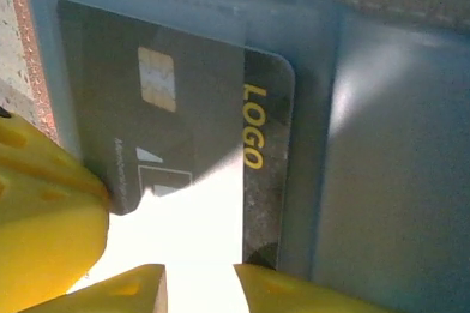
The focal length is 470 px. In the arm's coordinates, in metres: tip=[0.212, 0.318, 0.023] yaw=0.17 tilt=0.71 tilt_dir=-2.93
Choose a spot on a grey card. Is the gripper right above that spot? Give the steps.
Grey card: at (168, 121)
Where the gripper would land: (218, 268)
Offset right in the image ≈ -0.012 m
Offset up in the image ≈ 0.030 m
Image right, in the arm's axes = (cos(yaw), sin(yaw)) = (cos(0.17), sin(0.17)) = (0.986, 0.169)
Image up, in the arm's axes = (-sin(yaw), cos(yaw)) = (-0.169, 0.986)
Move = offset right * image right + offset up * image up = -0.012 * (0.986, 0.169) + 0.030 * (-0.169, 0.986) = (-0.017, 0.028) m
Goal = tip + move = (0.212, 0.318) + (-0.017, 0.028) = (0.195, 0.346) m
Length of the move = sqrt((-0.017)^2 + 0.028^2) = 0.033 m
Lined up (within 0.02 m)? 0.033 >= 0.02, so no
